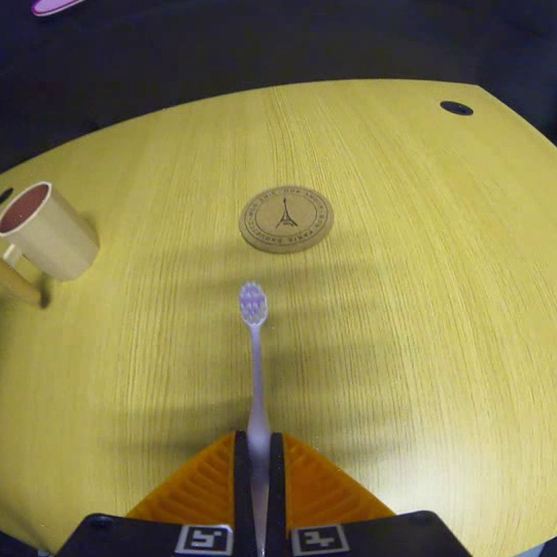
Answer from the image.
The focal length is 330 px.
With the coaster seen at (286, 218) as the goal, is the required motion of the beige cup to the left or to the right in the image? Answer: right
width of the coaster seen at (286, 218) more than 50mm? Answer: yes
